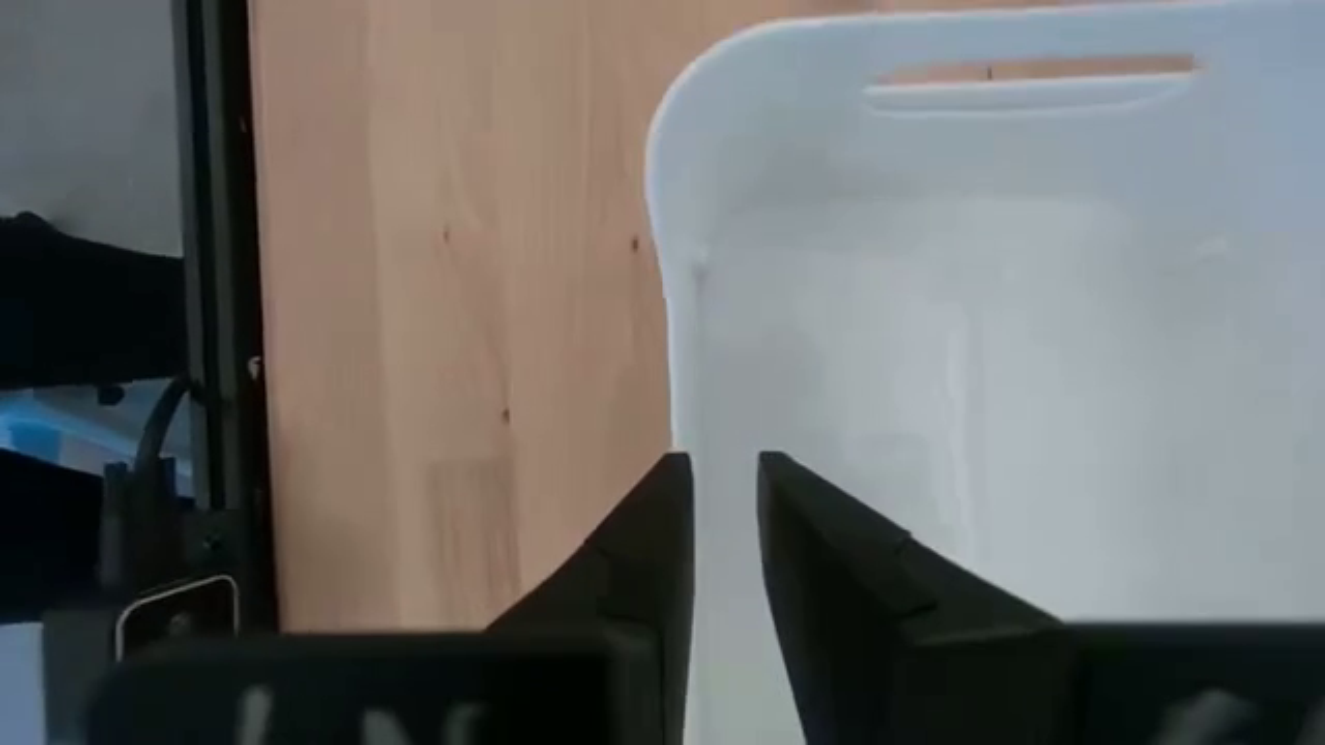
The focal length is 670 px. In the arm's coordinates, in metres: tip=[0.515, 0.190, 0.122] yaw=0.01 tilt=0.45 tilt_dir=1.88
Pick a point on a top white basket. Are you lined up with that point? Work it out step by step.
Top white basket: pixel (974, 311)
Going straight down, the gripper lands at: (742, 452)
Error right in the image ≈ 0.071 m
Error up in the image ≈ 0.045 m
Image right, in the arm's axes = (cos(yaw), sin(yaw)) = (cos(0.01), sin(0.01)) = (1.000, 0.010)
Image up, in the arm's axes = (-sin(yaw), cos(yaw)) = (-0.010, 1.000)
Move = error right × image right + error up × image up = 0.071 × (1.000, 0.010) + 0.045 × (-0.010, 1.000) = (0.071, 0.046) m
Goal = tip + move = (0.515, 0.190) + (0.071, 0.046) = (0.586, 0.236) m
Distance to move = √(0.071² + 0.046²) = 0.085 m
Lined up (within 0.02 m)? 0.085 ≥ 0.02, so no
